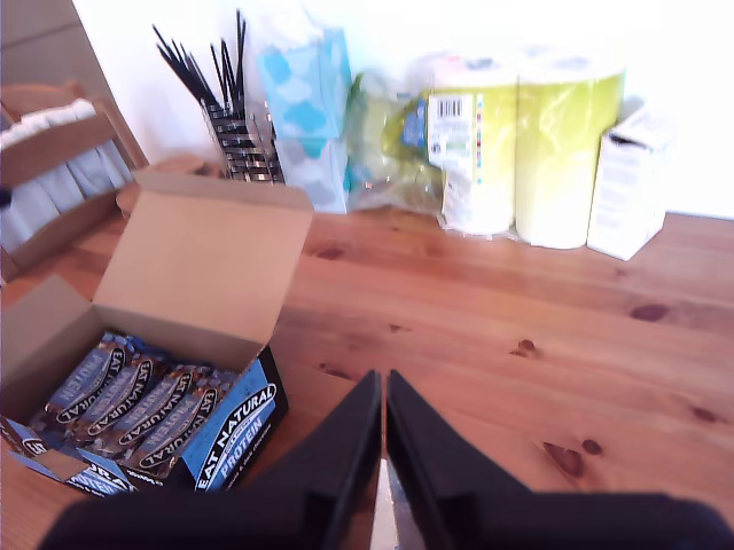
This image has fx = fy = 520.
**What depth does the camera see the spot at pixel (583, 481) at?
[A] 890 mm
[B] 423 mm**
[B] 423 mm

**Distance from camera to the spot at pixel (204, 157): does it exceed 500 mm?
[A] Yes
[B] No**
[A] Yes

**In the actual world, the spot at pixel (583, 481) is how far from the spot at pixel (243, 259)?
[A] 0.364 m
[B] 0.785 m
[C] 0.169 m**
[A] 0.364 m

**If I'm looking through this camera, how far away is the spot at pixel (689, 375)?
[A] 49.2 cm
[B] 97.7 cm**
[A] 49.2 cm

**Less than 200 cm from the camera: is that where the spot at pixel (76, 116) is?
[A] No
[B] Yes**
[B] Yes

